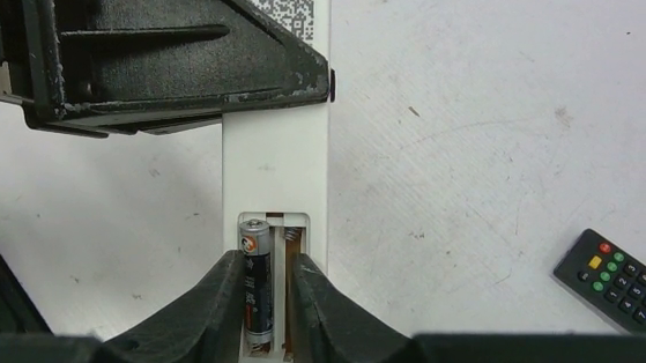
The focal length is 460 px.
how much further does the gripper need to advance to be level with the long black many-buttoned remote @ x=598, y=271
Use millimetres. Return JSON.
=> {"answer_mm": 98}
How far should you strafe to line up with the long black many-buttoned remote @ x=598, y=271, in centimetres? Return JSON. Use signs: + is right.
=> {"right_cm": 24.4}
